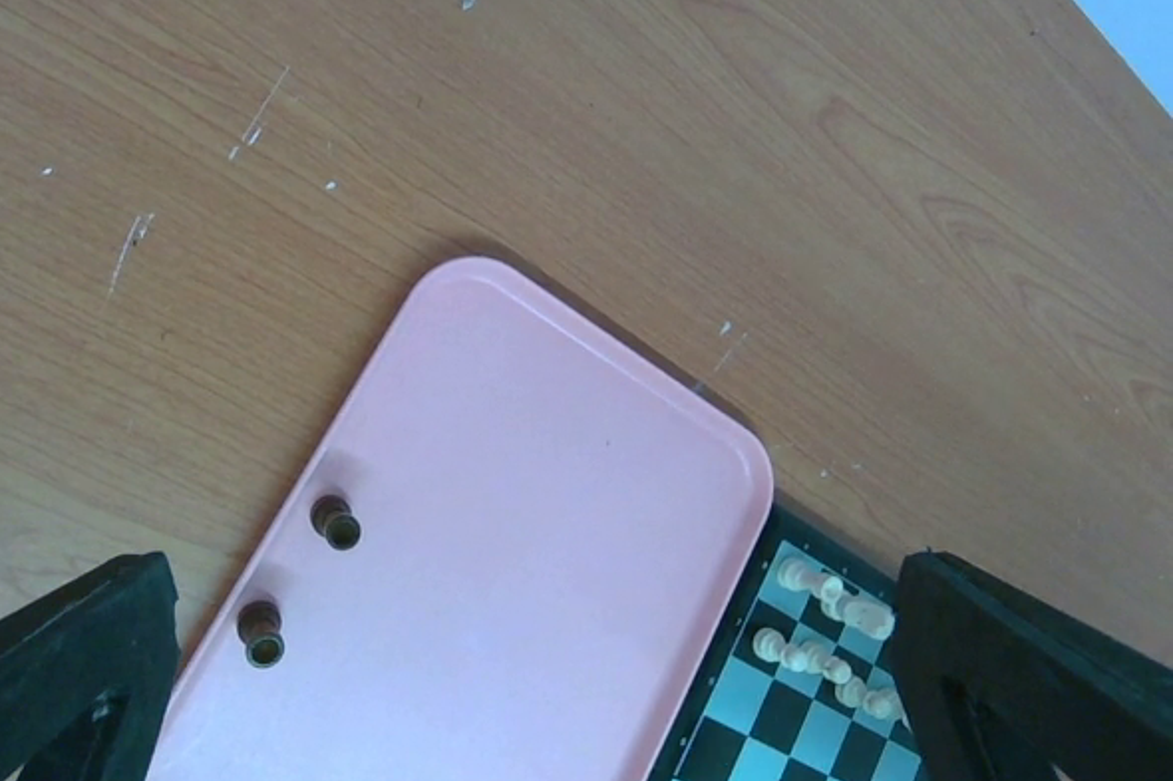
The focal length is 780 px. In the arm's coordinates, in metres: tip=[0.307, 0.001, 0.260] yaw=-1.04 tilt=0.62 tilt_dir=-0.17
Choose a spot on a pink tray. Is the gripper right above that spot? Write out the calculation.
Pink tray: at (561, 511)
Where the gripper would land: (287, 419)
Offset right in the image ≈ 0.124 m
Offset up in the image ≈ -0.047 m
Image right, in the arm's axes = (cos(yaw), sin(yaw)) = (cos(-1.04), sin(-1.04)) = (0.506, -0.862)
Image up, in the arm's axes = (-sin(yaw), cos(yaw)) = (0.862, 0.506)
Move = offset right * image right + offset up * image up = 0.124 * (0.506, -0.862) + (-0.047) * (0.862, 0.506) = (0.022, -0.131) m
New position = tip + move = (0.307, 0.001) + (0.022, -0.131) = (0.329, -0.130) m
Distance to move = sqrt(0.022^2 + (-0.131)^2) = 0.133 m
Lined up (within 0.02 m)? 0.133 >= 0.02, so no
